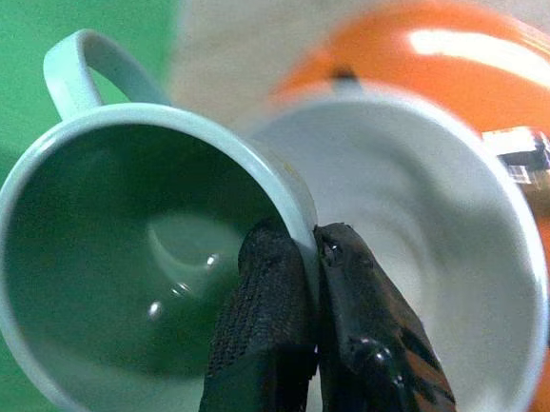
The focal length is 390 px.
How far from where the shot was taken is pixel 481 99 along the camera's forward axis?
21.2 cm

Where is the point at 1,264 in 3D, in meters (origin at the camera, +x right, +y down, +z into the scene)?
(-0.066, 0.014, 0.093)

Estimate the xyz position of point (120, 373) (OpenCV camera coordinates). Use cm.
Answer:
(-4.6, 5.0, 11.5)

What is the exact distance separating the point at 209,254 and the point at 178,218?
0.73 inches

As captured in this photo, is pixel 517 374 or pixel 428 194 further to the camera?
pixel 428 194

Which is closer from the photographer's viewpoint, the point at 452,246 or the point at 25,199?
the point at 25,199

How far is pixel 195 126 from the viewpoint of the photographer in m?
0.082

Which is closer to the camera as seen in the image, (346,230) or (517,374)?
(346,230)

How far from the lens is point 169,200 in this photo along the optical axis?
147mm

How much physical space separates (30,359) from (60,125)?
59mm

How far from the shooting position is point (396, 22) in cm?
24.2

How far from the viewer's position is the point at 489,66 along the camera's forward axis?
21.1 centimetres

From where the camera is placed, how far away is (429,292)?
18.8 centimetres

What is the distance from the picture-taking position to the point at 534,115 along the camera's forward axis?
0.194 meters

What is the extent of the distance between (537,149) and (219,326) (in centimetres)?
19.1

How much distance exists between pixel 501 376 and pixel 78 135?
0.152 meters

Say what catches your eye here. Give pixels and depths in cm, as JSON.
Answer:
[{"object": "pale green ceramic mug", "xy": [146, 265], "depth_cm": 14.8}]

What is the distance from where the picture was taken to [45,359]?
0.099 m
